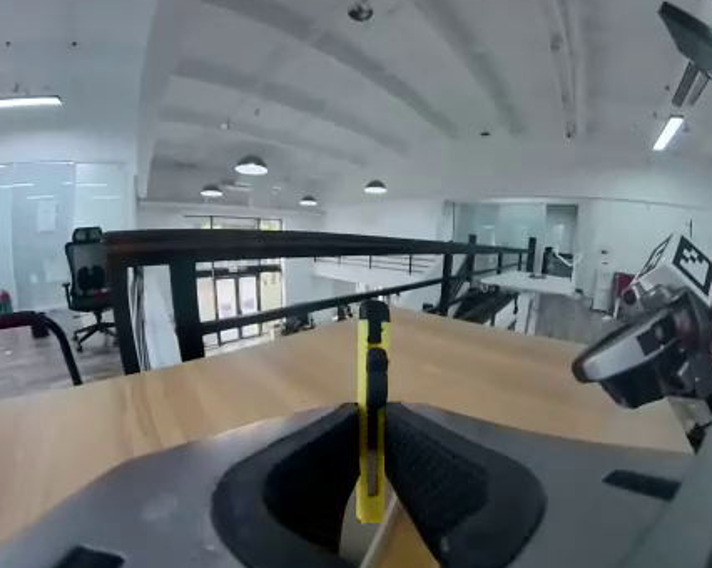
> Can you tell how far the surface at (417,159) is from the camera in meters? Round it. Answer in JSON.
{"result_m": 6.2}
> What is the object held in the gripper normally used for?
Cutting things
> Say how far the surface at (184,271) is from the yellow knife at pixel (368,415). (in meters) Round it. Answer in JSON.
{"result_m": 0.6}
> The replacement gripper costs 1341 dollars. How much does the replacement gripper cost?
1341 dollars
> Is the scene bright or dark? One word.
Bright
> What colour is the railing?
The railing is black.
